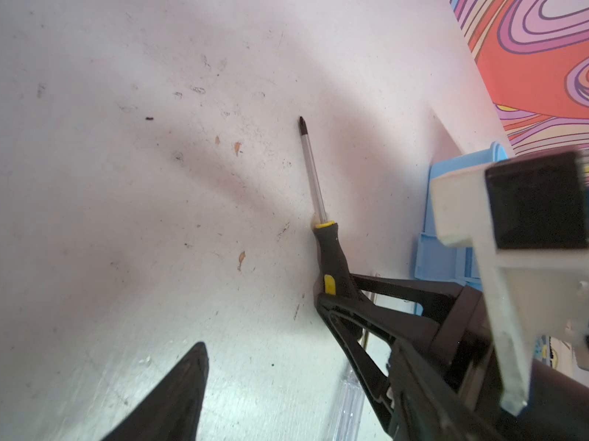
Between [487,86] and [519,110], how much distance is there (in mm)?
117

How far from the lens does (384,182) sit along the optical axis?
0.827ft

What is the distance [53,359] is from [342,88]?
0.242 m

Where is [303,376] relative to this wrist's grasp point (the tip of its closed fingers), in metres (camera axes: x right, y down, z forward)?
(0.006, 0.054, 0.083)

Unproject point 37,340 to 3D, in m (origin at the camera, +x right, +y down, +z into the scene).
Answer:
(-0.099, 0.043, 0.097)

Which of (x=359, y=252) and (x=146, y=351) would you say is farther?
(x=359, y=252)

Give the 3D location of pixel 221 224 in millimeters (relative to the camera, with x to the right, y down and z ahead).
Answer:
(-42, 2, 144)

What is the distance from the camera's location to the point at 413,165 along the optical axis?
11.58 inches

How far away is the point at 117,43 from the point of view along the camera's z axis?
4.55 inches

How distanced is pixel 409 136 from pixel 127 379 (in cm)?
32.0

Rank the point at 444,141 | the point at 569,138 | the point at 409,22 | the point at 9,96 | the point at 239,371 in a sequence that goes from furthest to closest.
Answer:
the point at 569,138, the point at 444,141, the point at 409,22, the point at 239,371, the point at 9,96

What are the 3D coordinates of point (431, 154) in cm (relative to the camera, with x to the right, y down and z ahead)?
(18.4, -8.3, 32.7)

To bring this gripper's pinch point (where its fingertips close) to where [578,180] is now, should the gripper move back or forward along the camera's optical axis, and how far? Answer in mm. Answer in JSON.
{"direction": "back", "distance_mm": 23}

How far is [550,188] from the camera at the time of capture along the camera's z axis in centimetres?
7.6

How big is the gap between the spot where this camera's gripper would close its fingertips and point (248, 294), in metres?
0.065

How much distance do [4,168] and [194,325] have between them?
0.097 metres

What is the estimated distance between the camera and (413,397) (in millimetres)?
77

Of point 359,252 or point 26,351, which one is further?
point 359,252

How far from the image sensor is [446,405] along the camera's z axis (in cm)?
6.5

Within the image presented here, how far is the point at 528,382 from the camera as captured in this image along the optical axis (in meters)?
0.101

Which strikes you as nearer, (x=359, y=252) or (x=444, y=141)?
(x=359, y=252)

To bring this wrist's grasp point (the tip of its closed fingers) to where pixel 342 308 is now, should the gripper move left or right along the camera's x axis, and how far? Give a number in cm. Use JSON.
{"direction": "right", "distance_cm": 3.1}

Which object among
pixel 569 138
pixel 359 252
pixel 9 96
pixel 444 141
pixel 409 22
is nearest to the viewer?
pixel 9 96

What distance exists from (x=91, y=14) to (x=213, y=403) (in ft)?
0.617

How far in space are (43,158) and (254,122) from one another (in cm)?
10.3

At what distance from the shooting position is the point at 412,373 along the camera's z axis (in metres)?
0.077

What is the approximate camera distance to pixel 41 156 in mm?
99
